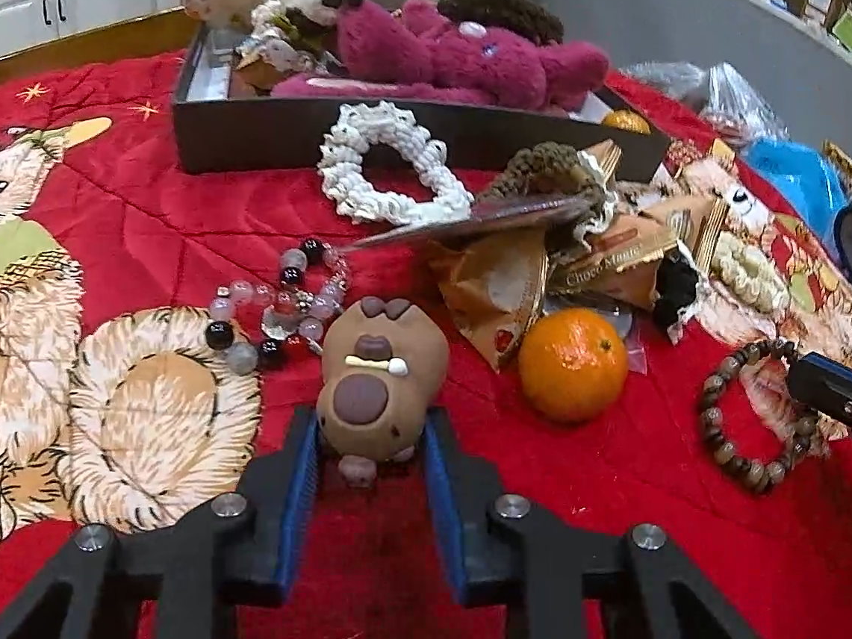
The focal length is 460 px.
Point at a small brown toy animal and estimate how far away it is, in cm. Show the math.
Pixel: (384, 351)
Opposite edges: (374, 473), (390, 301)
Apparent span = sqrt((390 - 374)^2 + (473 - 301)^2) = 173 px
True span ≈ 4.5 cm
Depth = focal length * true span / apparent span = 460 * 4.5 / 173 = 12.0 cm
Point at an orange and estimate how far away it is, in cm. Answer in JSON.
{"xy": [570, 358], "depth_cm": 13.1}
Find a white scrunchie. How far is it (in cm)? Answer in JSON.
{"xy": [363, 125], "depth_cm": 19.9}
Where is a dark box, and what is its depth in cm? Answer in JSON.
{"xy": [222, 132], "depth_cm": 19.7}
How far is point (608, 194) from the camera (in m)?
0.174
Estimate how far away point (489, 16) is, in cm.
24.0
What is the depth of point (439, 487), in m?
0.093
